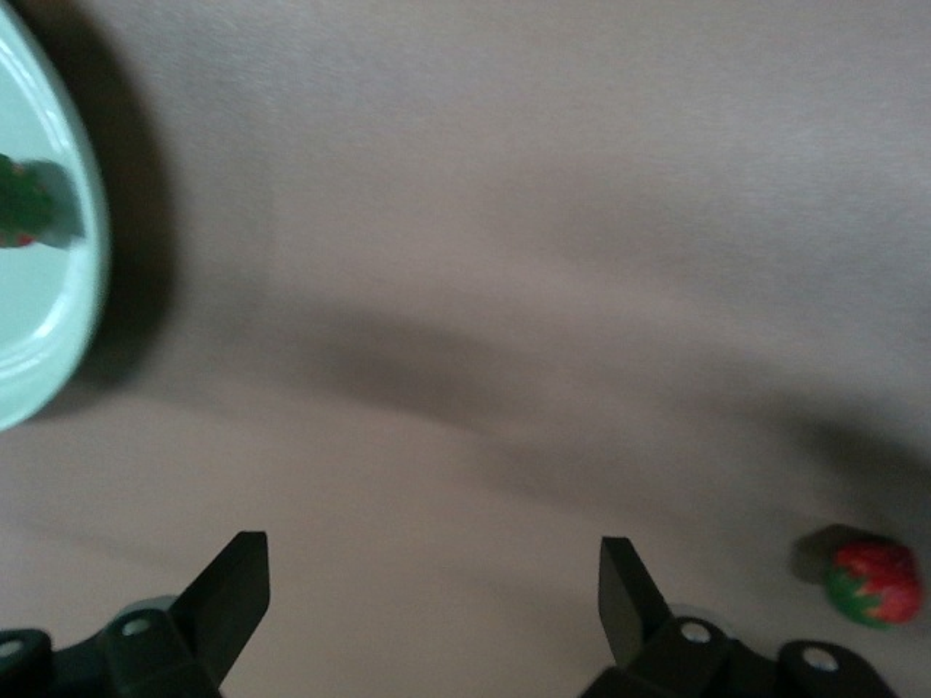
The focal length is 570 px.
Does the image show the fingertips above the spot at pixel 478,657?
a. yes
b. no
a

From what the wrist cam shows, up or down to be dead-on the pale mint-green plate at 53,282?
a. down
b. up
b

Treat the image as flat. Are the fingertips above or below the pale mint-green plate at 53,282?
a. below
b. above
a

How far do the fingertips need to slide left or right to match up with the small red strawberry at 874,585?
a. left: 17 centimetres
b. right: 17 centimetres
b

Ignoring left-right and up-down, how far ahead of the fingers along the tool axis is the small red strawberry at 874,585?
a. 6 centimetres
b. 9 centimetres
a

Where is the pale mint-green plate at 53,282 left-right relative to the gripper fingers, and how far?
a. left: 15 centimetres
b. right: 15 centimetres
a

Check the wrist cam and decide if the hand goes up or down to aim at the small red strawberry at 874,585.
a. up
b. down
b

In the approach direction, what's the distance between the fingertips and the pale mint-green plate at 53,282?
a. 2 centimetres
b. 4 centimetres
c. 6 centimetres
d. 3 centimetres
c

